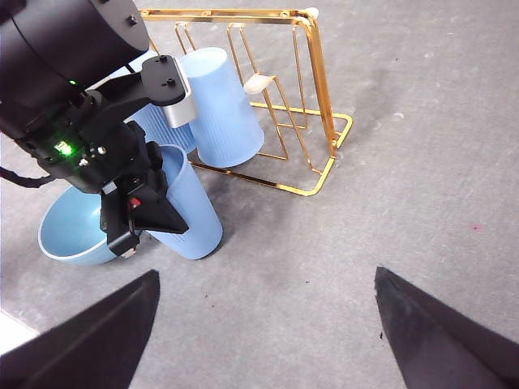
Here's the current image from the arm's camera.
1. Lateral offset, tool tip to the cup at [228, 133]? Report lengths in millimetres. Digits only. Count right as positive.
-40
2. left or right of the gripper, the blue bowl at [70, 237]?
left
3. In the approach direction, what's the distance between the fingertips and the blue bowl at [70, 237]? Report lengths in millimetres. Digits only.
290
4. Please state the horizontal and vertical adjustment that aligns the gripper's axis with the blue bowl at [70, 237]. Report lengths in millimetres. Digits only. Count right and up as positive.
-235, -137
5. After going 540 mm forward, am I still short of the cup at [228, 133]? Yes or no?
no
